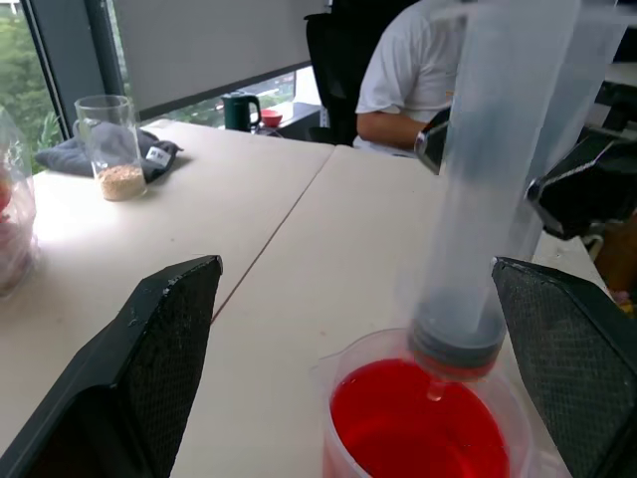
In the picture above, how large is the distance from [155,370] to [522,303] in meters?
0.075

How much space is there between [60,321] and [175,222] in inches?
7.15

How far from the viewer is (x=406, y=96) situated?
98.6cm

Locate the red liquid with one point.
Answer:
(417, 438)

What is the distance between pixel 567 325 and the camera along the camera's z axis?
0.232 ft

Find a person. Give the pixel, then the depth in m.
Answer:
(417, 70), 0.956 m

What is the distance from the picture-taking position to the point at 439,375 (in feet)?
0.617

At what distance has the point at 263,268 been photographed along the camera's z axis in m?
0.413

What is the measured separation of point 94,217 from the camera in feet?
1.543

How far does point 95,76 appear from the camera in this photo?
2.836 feet

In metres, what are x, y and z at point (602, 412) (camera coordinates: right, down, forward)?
(0.045, 0.027, 0.062)

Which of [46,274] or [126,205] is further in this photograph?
[126,205]

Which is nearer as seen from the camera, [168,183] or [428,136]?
[428,136]

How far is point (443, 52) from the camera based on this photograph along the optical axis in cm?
93.8

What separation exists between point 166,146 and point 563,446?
61.9 cm

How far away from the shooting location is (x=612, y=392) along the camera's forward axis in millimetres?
61

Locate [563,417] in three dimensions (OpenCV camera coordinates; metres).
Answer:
(0.045, 0.033, 0.071)

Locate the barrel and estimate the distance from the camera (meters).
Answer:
(454, 339), 0.172 meters

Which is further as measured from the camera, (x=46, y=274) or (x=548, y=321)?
(x=46, y=274)

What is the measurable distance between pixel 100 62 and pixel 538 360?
102.5 centimetres
